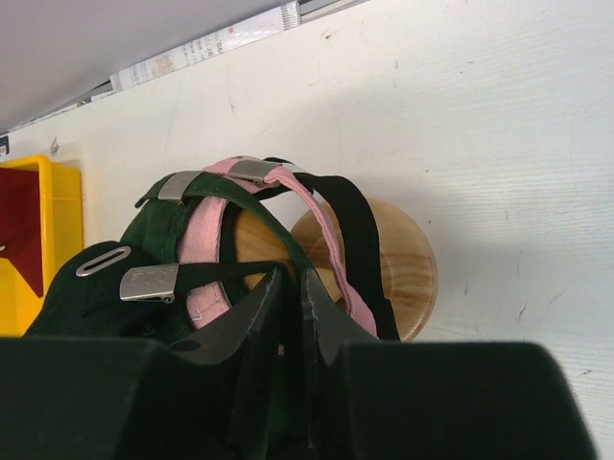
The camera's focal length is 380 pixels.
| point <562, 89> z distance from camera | 11.2 inches |
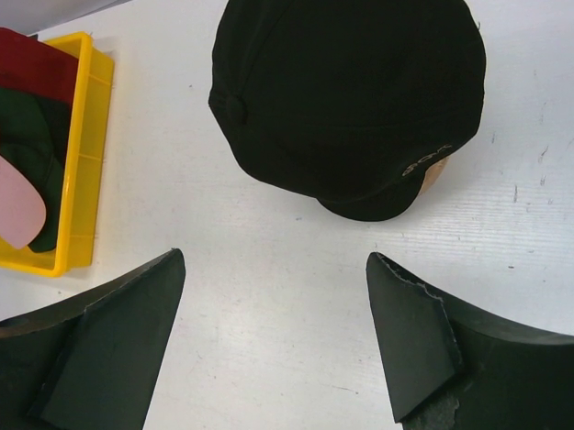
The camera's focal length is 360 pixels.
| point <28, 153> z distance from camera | 20.7 inches |
